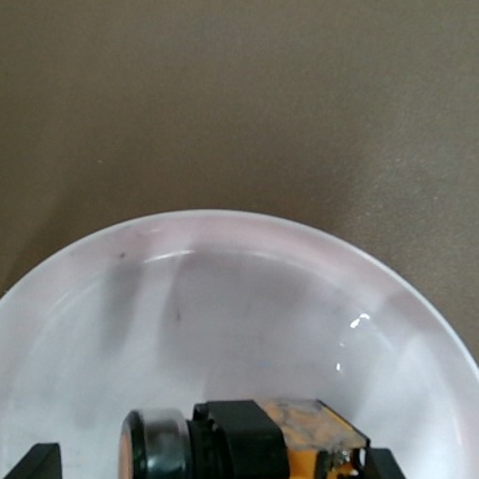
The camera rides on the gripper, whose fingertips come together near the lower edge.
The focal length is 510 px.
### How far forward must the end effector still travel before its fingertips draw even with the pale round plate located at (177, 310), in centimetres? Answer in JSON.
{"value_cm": 1.7}

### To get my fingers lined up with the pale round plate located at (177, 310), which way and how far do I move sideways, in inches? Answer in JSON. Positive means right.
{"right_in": -0.5}

